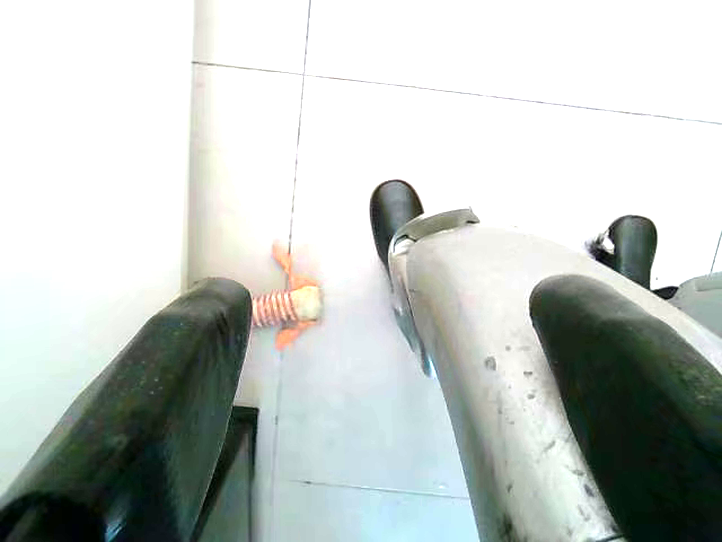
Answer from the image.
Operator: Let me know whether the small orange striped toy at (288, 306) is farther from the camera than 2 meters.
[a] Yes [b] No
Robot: b
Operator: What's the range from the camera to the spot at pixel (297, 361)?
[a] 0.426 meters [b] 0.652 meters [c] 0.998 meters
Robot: b
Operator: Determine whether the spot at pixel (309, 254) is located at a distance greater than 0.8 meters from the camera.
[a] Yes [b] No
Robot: b
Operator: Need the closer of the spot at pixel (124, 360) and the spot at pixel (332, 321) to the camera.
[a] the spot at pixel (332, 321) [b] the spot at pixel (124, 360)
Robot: b
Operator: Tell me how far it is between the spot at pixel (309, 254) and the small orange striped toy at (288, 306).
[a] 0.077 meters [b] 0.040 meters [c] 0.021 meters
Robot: a
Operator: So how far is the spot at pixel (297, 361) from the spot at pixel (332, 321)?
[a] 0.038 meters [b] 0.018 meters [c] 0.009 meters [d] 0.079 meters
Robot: d
